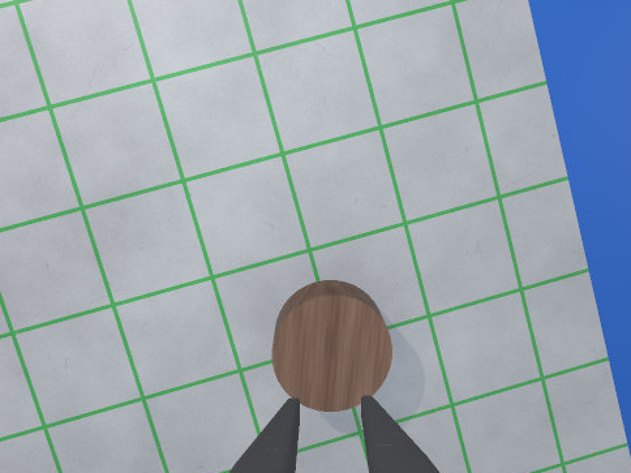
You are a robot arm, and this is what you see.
Question: For alignment with the cylinder at (331, 345), how much vertical motion in the tool frame does the gripper need?
Answer: Up 7 mm.

Question: In your own frame, how far and which ways do you need to move to touch pixel (447, 197)?
Answer: Right 52 mm / up 63 mm / forward 56 mm.

Question: Tell me how much farther the gripper must advance to line up with the cylinder at (331, 345).
Answer: 34 mm.

